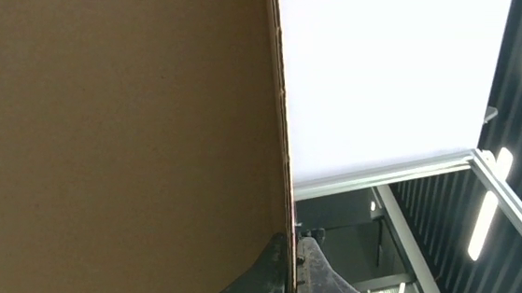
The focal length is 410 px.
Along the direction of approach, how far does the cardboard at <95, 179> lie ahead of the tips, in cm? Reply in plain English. Depth-wise, along the approach, the cardboard at <95, 179> lies in front of the fingers by 1.0 cm.
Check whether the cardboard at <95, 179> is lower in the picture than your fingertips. No.
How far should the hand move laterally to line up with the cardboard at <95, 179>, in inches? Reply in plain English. I need to move sideways to line up with the cardboard at <95, 179>, and the move is 2.6 in left.
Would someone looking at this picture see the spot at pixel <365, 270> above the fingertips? No.
